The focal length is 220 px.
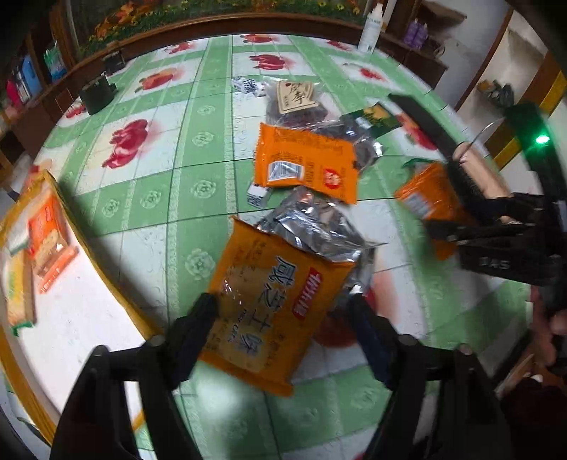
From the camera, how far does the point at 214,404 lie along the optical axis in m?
0.112

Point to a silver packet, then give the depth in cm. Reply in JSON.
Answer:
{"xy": [315, 226], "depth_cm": 14.4}

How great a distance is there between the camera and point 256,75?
0.267 metres

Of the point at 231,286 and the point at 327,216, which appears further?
the point at 327,216

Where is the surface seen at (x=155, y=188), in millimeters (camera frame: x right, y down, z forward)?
(-117, -45, 173)

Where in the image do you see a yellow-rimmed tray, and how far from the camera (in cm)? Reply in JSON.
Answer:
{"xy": [106, 283], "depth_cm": 10.5}

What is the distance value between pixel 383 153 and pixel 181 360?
0.261m

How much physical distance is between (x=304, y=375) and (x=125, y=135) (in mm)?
317

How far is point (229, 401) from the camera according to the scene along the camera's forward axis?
0.114 meters

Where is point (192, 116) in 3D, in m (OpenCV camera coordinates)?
(-0.107, -0.145, 0.216)

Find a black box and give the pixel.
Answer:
[97,94]

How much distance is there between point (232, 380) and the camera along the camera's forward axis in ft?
0.397

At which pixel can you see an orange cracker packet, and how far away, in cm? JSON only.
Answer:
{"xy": [273, 311], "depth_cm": 10.2}

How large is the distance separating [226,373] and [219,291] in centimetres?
6.6

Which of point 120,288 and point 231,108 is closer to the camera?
point 120,288

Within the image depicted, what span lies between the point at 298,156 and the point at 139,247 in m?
0.149

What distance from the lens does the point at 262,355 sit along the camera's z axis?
0.103m

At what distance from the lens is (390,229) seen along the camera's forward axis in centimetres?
17.9

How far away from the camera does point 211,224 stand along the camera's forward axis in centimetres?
16.4

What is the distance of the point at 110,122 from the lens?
21.1cm

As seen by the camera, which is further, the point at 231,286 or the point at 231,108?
the point at 231,108
